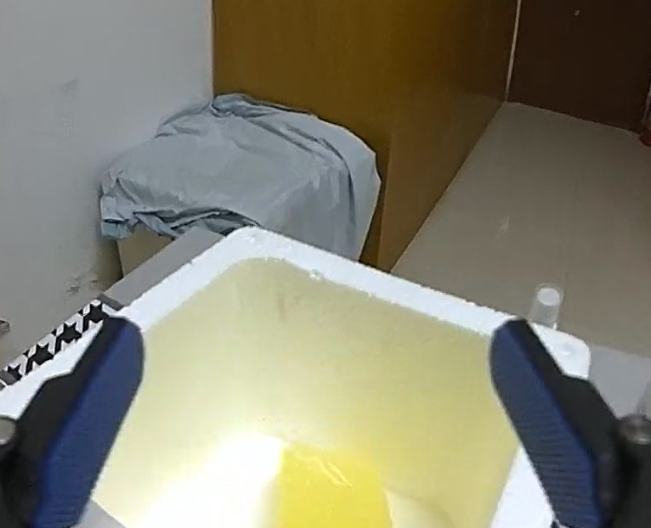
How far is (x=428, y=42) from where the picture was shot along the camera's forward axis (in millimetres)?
1473

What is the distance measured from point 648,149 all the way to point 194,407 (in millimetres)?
3603

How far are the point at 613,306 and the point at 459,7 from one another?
1228mm

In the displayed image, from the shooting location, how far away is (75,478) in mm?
75

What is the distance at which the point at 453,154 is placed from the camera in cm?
226.0

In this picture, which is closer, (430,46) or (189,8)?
(189,8)

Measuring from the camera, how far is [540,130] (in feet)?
10.092

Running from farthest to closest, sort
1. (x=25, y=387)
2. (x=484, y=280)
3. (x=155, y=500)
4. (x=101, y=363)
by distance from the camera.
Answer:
1. (x=484, y=280)
2. (x=155, y=500)
3. (x=25, y=387)
4. (x=101, y=363)

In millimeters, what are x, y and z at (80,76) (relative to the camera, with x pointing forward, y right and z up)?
(1078, -585, 427)

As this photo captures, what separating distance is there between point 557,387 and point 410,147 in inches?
62.05

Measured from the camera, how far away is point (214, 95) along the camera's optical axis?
5.125 feet

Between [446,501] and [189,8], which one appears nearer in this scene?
[446,501]

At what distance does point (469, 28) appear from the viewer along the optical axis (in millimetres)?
1922

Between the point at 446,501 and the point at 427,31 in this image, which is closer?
the point at 446,501

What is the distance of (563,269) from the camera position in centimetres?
185.0

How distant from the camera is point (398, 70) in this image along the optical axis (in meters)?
1.294

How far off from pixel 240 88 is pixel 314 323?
1.395 metres

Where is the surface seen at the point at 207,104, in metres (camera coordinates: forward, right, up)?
(1.522, -0.364, 0.484)

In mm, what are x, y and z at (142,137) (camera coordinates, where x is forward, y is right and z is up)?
(1341, -506, 339)

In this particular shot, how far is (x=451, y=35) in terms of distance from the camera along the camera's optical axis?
1693 millimetres

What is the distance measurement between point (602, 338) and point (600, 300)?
20.5 cm

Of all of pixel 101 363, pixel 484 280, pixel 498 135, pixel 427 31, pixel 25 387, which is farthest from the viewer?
pixel 498 135

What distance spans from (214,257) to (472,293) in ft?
5.215
